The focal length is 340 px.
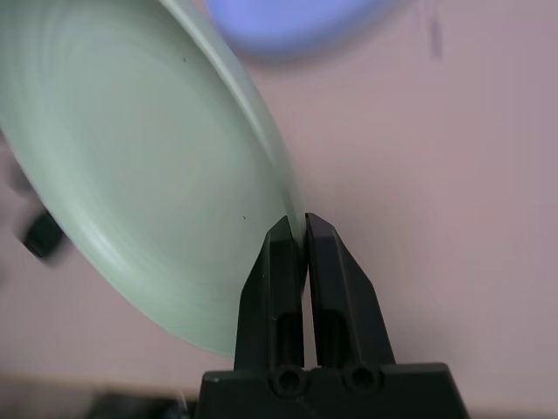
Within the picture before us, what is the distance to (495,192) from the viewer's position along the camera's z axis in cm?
15.8

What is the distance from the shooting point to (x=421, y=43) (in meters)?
0.191

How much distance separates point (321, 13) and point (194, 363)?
0.821 ft

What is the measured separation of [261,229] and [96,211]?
10.6 centimetres

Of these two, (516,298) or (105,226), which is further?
(105,226)

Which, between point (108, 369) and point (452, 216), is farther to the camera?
point (108, 369)

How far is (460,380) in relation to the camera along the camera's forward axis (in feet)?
0.495

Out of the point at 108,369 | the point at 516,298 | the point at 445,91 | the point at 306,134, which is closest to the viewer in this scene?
the point at 516,298

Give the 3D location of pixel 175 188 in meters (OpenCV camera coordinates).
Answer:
(-0.047, -0.009, 0.159)

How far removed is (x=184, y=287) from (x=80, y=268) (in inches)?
7.84

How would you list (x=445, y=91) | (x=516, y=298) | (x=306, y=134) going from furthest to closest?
1. (x=306, y=134)
2. (x=445, y=91)
3. (x=516, y=298)

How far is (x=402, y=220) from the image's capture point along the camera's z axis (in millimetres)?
178

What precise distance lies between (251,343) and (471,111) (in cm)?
15.9

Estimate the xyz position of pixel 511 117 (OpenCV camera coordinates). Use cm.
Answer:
(11.1, -4.3, 16.1)

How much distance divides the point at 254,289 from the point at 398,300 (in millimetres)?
105

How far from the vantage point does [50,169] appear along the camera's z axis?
181mm

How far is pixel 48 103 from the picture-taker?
16.3 centimetres

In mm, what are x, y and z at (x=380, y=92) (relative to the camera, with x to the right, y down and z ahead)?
(60, -67, 198)

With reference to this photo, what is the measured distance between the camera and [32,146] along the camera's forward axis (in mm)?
175

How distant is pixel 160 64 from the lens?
129mm

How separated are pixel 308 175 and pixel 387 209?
0.054 metres

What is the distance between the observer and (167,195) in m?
0.164

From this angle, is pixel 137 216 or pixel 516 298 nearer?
pixel 516 298
